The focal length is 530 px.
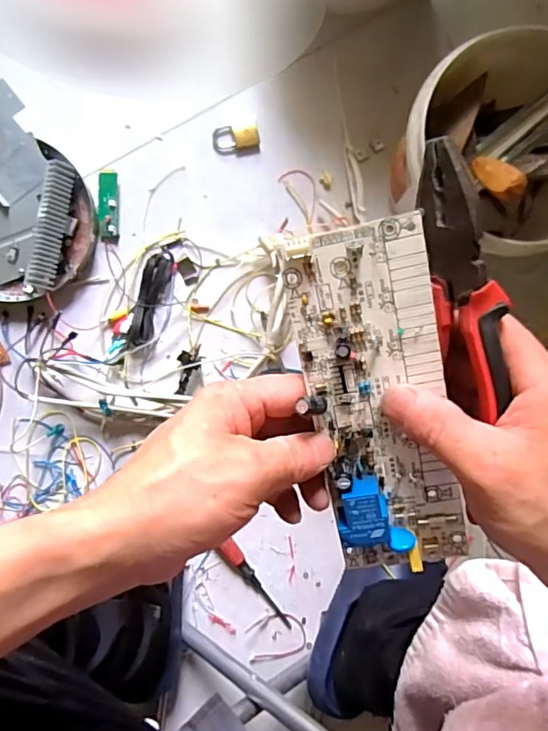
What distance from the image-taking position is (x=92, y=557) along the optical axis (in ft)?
0.72

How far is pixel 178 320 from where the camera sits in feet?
2.24

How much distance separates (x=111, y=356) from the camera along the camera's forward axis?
652mm

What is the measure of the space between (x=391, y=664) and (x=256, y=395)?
1.436 ft

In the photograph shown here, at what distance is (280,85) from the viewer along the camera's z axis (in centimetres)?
67.5

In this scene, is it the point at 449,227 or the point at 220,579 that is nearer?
the point at 449,227

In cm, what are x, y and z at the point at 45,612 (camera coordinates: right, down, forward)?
(-9.7, 10.5, 22.2)

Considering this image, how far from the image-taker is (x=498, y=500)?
0.780 ft

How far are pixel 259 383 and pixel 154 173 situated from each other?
49.9 cm

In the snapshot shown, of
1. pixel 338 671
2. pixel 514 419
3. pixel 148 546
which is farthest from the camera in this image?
pixel 338 671

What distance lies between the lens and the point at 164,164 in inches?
26.69

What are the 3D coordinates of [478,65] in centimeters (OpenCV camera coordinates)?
(23.7, -34.7, 61.2)

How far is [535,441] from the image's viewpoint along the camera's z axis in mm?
238

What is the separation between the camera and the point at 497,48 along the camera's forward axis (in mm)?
572

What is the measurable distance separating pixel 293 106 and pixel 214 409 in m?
0.56

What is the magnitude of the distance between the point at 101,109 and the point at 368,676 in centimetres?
74.7

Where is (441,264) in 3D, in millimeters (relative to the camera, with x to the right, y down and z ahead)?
(80, -49, 254)

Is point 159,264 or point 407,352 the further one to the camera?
point 159,264

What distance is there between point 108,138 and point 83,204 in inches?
3.56

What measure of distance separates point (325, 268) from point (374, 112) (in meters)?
0.53

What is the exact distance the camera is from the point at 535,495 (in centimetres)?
23.4

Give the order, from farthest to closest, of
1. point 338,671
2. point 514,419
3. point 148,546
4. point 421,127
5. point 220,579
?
point 220,579 > point 338,671 > point 421,127 > point 514,419 > point 148,546

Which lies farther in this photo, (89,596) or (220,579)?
(220,579)
